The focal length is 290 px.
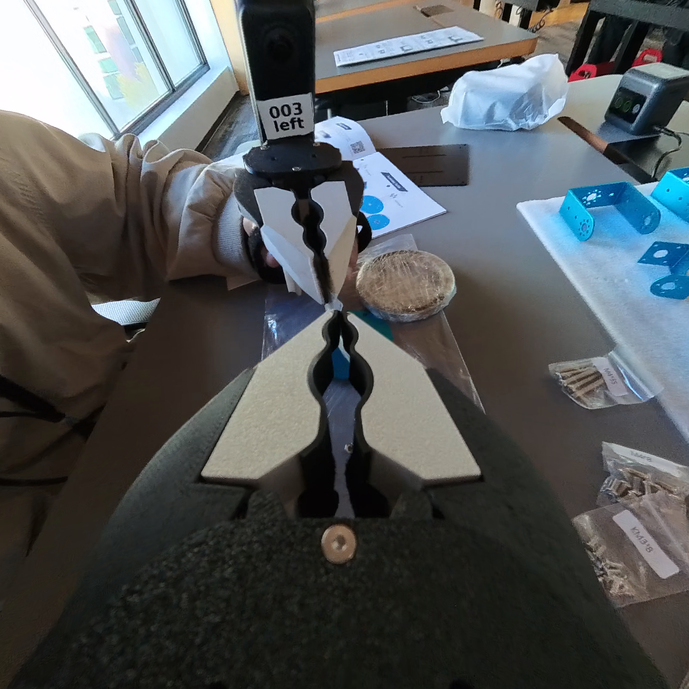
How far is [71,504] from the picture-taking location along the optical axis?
0.704ft

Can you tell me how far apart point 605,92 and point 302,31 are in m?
0.641

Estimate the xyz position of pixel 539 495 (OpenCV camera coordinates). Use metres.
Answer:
(0.041, 0.032, 0.060)

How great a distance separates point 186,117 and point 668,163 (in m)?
3.496

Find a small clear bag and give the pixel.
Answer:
(334, 306)

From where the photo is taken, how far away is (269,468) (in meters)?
0.066

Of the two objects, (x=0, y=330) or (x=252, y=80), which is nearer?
(x=252, y=80)

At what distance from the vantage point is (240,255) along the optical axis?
302 mm

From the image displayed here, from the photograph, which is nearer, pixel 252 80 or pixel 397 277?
pixel 252 80

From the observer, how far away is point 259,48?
0.172m

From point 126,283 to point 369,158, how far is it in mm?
414

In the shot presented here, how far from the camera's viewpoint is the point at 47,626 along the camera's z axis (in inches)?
6.80

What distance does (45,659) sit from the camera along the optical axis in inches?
1.62

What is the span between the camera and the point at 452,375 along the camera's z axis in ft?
0.760

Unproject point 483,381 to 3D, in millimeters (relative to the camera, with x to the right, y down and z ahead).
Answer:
(108, 29, 224)

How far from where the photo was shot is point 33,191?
284 mm

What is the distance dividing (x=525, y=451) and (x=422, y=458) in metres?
0.166

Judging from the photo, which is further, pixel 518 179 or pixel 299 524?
pixel 518 179
